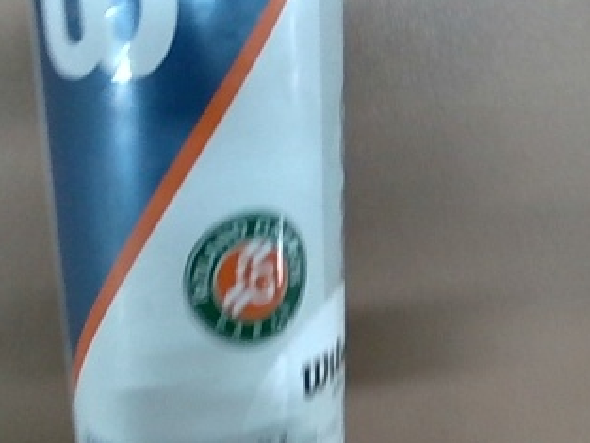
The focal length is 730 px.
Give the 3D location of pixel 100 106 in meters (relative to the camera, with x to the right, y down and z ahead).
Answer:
(-0.035, -0.021, 0.131)

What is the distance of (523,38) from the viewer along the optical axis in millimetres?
207

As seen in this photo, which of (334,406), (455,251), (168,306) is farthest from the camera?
(455,251)

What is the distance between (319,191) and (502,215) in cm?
9.6

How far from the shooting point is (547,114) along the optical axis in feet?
0.698

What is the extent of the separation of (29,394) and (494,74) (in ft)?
0.581

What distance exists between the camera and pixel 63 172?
14.1 centimetres

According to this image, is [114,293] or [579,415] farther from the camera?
[579,415]

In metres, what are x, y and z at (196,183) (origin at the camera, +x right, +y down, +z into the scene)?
(-0.018, -0.007, 0.133)

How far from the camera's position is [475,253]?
8.85 inches

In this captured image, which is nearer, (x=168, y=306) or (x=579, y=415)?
(x=168, y=306)

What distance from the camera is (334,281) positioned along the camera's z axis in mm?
156

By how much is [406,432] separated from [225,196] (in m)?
0.140

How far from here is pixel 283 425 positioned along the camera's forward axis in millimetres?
150

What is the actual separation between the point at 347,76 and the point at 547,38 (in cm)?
5.8

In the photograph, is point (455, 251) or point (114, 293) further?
point (455, 251)

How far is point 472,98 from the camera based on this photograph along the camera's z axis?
0.211 meters

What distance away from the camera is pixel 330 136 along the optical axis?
0.147m

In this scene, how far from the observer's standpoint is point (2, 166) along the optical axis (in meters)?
0.216

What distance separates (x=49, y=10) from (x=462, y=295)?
0.150 metres

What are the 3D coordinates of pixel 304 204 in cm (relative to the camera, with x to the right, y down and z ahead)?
(0.2, -0.3, 14.2)

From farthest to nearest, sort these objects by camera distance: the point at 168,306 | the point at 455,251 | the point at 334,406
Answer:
the point at 455,251 > the point at 334,406 > the point at 168,306

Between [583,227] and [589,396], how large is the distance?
2.29 inches
